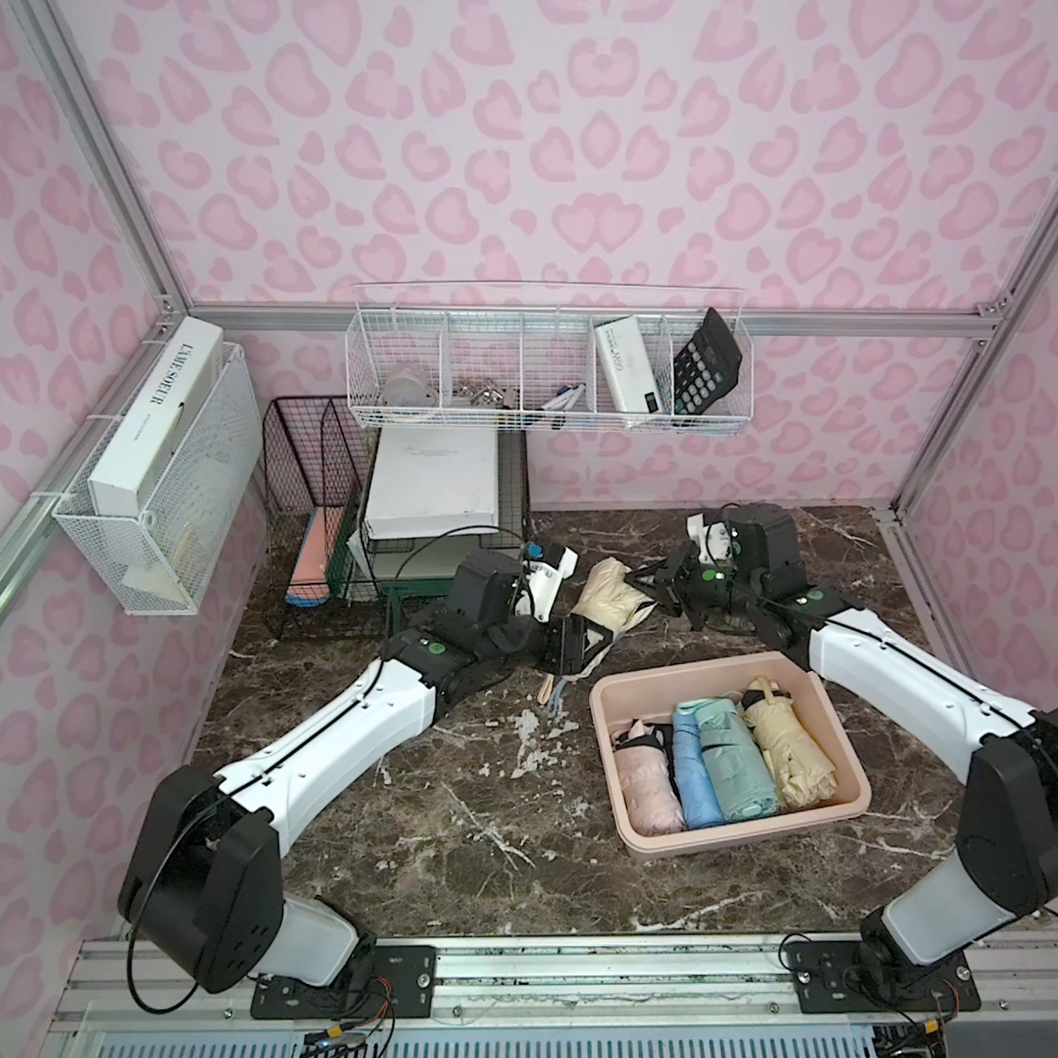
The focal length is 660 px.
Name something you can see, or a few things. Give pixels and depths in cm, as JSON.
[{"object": "pink folded umbrella", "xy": [653, 793], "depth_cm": 81.6}, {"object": "mint green folded umbrella", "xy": [741, 785], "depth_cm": 76.8}, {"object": "blue folded umbrella", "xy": [701, 808], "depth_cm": 79.3}, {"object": "pink plastic storage box", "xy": [712, 749], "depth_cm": 82.4}, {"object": "green document tray", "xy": [406, 568], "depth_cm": 69.6}, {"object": "black wire file rack", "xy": [339, 556], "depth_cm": 107.6}]
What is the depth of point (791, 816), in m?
0.728
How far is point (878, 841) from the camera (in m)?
0.849
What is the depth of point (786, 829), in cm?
72.7
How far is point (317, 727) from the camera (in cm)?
50.4
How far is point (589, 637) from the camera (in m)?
0.768
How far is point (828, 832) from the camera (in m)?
0.857
